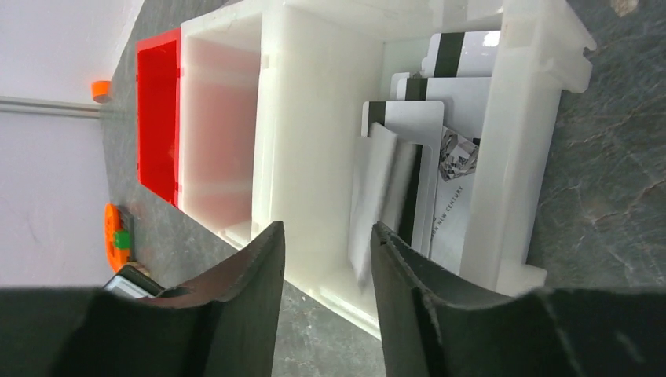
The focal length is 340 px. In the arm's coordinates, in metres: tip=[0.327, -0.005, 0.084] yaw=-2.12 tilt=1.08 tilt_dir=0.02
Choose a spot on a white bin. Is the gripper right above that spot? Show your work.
White bin: pixel (287, 60)
Where the gripper would land: (400, 216)
Offset right in the image ≈ -0.028 m
Offset up in the image ≈ 0.079 m
Image right, in the arm's axes = (cos(yaw), sin(yaw)) = (cos(-2.12), sin(-2.12)) = (-0.522, -0.853)
Image up, in the arm's axes = (-sin(yaw), cos(yaw)) = (0.853, -0.522)
Move = offset right · image right + offset up · image up = -0.028 · (-0.522, -0.853) + 0.079 · (0.853, -0.522) = (0.082, -0.017) m
New position = tip + move = (0.327, -0.005) + (0.082, -0.017) = (0.409, -0.022) m
Length of the move = √(0.082² + (-0.017)²) = 0.084 m
Lined up (within 0.02 m)? 0.084 ≥ 0.02, so no
